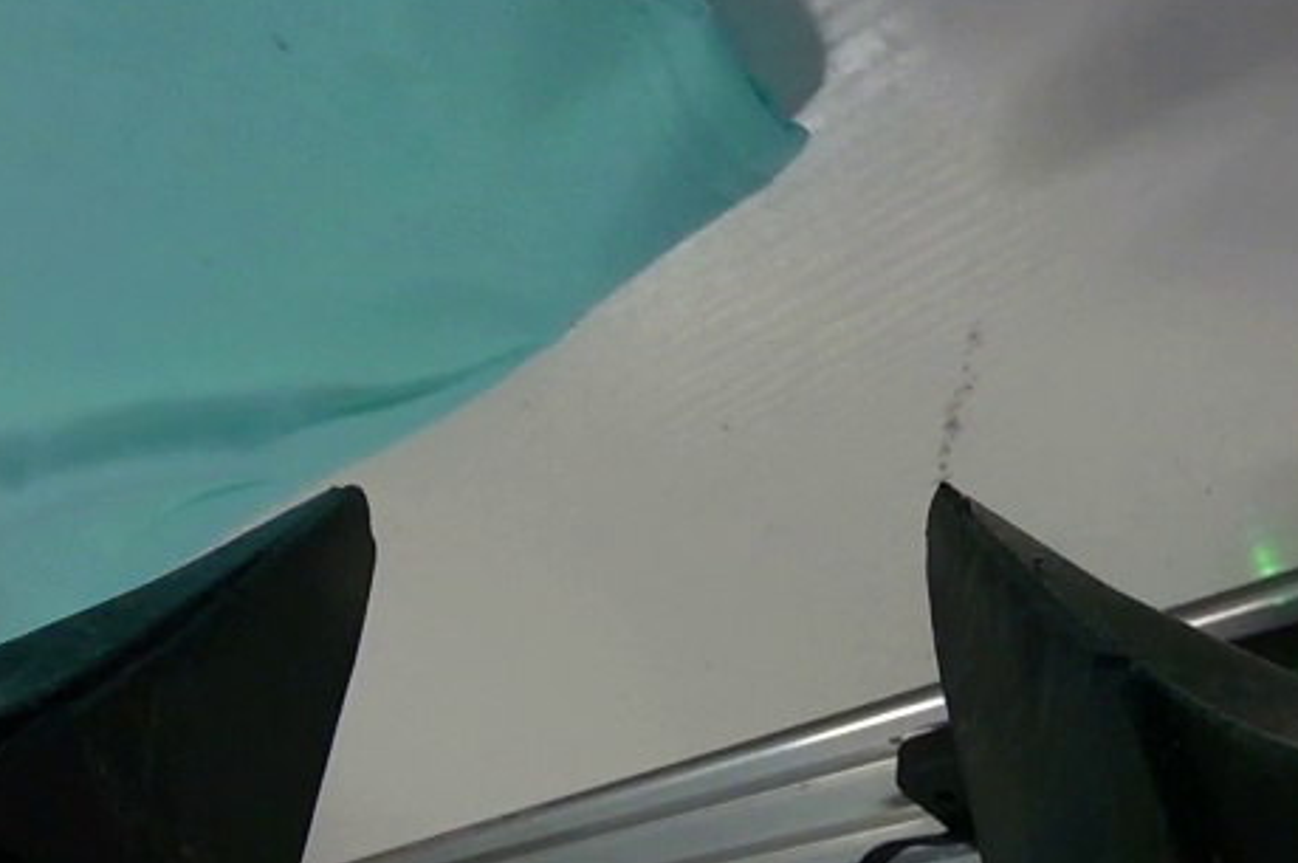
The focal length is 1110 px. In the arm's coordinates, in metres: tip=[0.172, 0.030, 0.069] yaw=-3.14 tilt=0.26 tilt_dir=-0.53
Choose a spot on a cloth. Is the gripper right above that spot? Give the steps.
Cloth: pixel (238, 71)
Going straight down, the gripper lands at: (739, 245)
Offset right in the image ≈ -0.088 m
Offset up in the image ≈ 0.024 m
Image right, in the arm's axes = (cos(yaw), sin(yaw)) = (cos(-3.14), sin(-3.14)) = (-1.000, -0.002)
Image up, in the arm's axes = (-sin(yaw), cos(yaw)) = (0.002, -1.000)
Move = offset right * image right + offset up * image up = -0.088 * (-1.000, -0.002) + 0.024 * (0.002, -1.000) = (0.088, -0.024) m
Target = tip + move = (0.172, 0.030) + (0.088, -0.024) = (0.260, 0.006) m
Distance to move = sqrt(0.088^2 + (-0.024)^2) = 0.091 m
Lined up (within 0.02 m)? 0.091 >= 0.02, so no
